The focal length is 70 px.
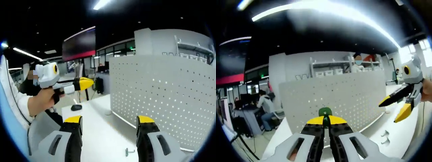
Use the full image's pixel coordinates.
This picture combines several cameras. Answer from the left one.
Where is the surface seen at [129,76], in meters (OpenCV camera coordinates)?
(0.092, -0.030, 0.311)

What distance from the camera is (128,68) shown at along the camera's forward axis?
0.31 meters

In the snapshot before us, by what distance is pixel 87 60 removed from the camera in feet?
16.51

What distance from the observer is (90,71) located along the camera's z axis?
4973 mm

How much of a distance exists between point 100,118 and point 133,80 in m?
0.32

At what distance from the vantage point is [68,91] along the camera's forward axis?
17.6 cm

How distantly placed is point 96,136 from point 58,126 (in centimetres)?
22.5

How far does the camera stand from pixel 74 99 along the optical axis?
2.40 m

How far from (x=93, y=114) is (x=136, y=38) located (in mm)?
3105

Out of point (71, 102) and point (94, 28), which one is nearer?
point (94, 28)

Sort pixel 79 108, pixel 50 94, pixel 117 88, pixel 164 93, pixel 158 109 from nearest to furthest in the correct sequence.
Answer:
pixel 50 94
pixel 164 93
pixel 158 109
pixel 117 88
pixel 79 108

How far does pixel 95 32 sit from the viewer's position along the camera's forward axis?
58.9 cm

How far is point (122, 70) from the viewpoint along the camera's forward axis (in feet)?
1.11

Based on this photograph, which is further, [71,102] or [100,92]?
[100,92]

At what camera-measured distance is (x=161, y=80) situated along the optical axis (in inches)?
7.77

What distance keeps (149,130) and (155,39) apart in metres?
3.09

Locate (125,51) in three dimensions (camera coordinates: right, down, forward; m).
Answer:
(0.990, -1.886, 3.822)
